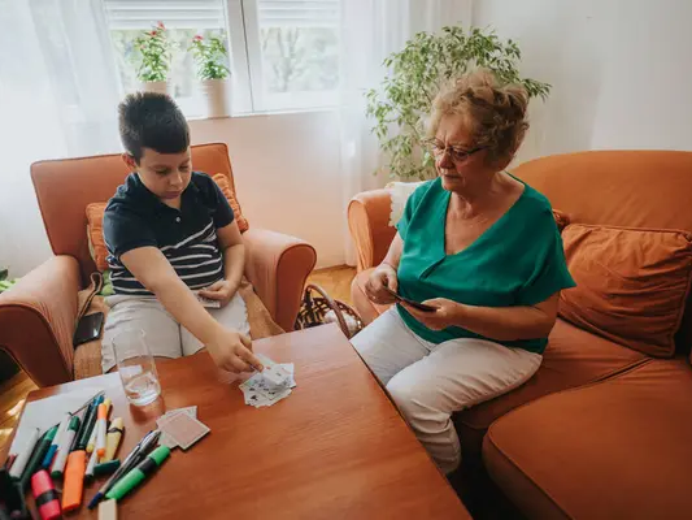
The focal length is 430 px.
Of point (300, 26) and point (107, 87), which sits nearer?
point (107, 87)

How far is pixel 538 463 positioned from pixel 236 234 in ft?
3.67

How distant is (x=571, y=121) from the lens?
2.09m

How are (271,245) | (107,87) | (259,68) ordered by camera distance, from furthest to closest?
(259,68) > (107,87) > (271,245)

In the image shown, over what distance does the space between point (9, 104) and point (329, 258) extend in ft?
6.17

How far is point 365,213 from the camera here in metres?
1.68

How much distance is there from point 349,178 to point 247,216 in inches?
26.5

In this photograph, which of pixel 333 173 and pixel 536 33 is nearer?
pixel 536 33

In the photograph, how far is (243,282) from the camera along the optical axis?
1567 mm

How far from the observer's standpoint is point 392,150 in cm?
262

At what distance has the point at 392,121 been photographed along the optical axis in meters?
2.46

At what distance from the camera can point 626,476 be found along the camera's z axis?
810 millimetres

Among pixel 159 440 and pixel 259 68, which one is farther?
pixel 259 68

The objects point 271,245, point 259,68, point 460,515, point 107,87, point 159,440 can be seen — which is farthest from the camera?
point 259,68

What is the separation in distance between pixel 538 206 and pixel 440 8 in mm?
1916

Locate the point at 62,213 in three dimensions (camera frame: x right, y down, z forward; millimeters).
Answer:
(-1081, -176, 1628)

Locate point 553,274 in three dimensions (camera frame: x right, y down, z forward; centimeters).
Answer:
(49, 4, 104)

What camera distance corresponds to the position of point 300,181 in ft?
8.80

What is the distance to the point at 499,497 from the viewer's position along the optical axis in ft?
3.87

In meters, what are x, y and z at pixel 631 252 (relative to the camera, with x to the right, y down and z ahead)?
(0.80, -0.02, 1.22)

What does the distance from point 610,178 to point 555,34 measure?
109 cm

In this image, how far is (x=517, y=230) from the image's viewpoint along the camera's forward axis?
106 centimetres

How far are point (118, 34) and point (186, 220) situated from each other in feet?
4.95
